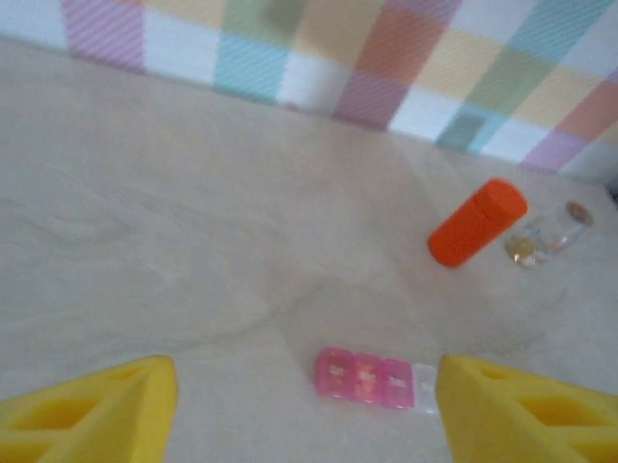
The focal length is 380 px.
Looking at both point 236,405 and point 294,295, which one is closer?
point 236,405

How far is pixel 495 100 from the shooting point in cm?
55.2

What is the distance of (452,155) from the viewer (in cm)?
60.6

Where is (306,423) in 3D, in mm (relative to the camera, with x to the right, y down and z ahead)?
(2, 156, 308)

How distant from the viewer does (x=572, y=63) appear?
1.672 feet

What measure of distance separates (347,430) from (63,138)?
39.4cm

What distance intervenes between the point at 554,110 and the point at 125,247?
2.045ft

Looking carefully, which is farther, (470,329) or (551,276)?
(551,276)

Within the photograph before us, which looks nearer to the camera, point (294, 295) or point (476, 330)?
point (294, 295)

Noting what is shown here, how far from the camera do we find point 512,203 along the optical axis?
0.389m

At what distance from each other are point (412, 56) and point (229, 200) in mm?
307

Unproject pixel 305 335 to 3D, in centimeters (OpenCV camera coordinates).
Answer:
(0.2, 9.5, 35.1)

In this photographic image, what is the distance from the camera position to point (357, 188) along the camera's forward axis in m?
0.489

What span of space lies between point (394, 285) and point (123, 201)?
0.295m

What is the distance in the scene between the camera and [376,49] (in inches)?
18.95

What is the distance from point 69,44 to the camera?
0.455 metres

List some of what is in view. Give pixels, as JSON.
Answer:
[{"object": "glass vial", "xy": [544, 238]}]

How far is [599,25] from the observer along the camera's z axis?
1.544ft
